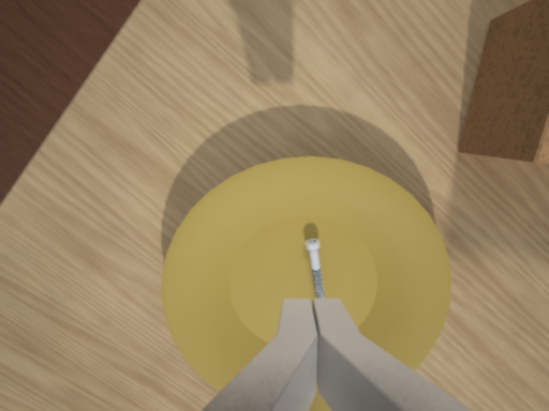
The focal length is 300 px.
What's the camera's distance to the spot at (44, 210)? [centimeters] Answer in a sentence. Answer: The spot at (44, 210) lies at roughly 16.6 centimetres from the camera.
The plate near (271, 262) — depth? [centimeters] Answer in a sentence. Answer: From where the picture was taken, the plate near (271, 262) is about 16.8 centimetres away.
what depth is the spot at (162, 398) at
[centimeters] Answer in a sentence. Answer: The spot at (162, 398) lies at roughly 19.7 centimetres from the camera.
